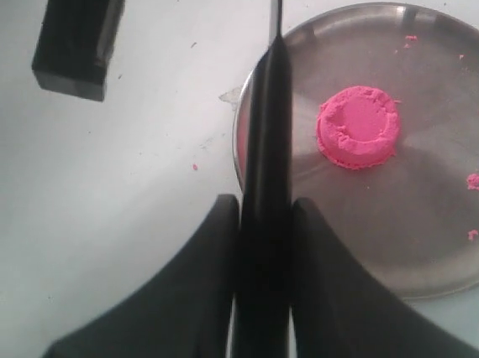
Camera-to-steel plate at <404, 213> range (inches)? 13.1 inches
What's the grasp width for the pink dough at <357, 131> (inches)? 2.6 inches
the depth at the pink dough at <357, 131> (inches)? 13.5 inches
